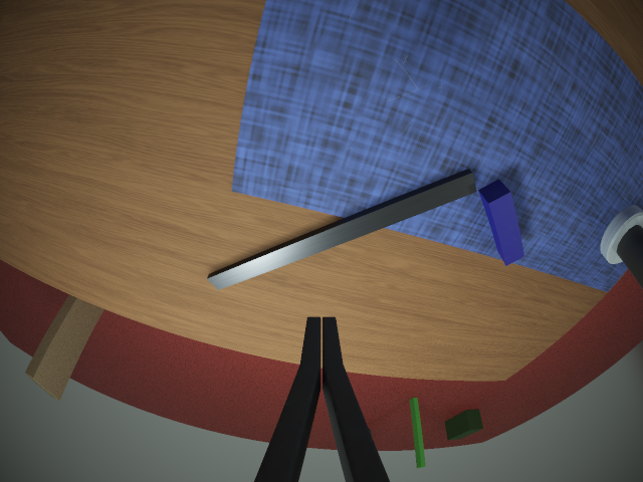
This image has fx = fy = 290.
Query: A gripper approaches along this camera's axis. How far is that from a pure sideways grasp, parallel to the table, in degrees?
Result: 51
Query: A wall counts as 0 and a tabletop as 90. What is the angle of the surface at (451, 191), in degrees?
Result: 90
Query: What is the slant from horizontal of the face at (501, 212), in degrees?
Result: 0
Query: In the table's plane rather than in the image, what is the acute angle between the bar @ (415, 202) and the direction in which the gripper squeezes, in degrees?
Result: 28
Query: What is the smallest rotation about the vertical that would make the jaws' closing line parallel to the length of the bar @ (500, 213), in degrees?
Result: 55
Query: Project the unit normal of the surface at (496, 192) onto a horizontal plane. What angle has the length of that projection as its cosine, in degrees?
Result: 1
